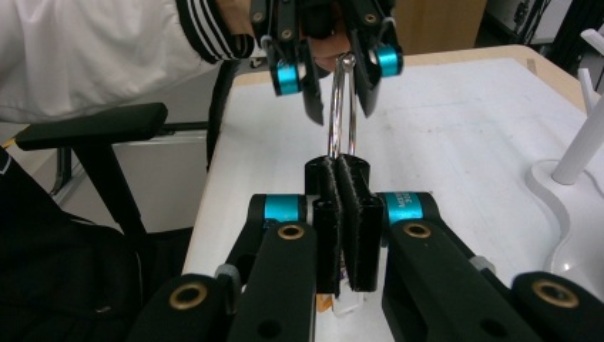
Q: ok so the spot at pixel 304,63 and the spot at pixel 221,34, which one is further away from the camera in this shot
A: the spot at pixel 221,34
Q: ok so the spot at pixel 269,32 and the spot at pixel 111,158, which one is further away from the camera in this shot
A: the spot at pixel 111,158
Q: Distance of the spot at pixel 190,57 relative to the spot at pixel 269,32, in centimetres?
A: 15.9 cm
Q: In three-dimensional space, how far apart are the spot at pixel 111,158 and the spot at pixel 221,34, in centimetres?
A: 41.0 cm
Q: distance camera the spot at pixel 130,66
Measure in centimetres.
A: 31.5 cm
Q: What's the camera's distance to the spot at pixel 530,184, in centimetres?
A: 33.2 cm
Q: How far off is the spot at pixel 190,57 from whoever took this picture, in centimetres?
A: 30.5 cm
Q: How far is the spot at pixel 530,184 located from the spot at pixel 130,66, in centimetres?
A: 44.0 cm
